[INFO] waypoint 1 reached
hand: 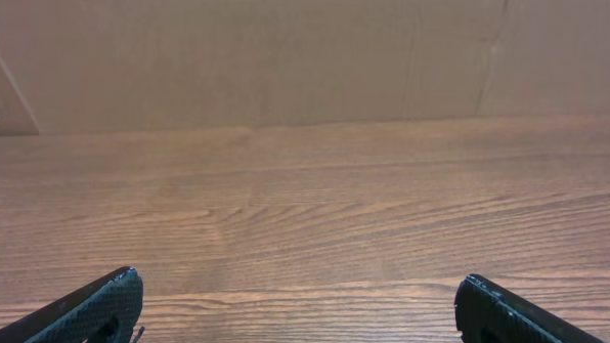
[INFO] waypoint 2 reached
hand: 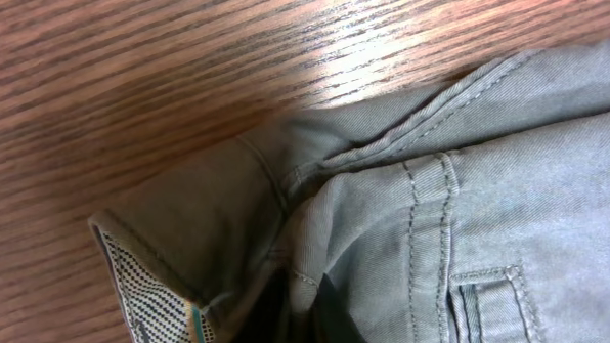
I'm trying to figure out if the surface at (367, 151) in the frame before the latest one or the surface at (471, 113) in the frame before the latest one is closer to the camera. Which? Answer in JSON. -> {"result": "surface at (367, 151) in the frame before the latest one"}
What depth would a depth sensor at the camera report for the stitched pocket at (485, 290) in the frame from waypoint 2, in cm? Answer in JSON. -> {"result_cm": 11.3}
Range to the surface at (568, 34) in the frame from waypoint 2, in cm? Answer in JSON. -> {"result_cm": 9.9}
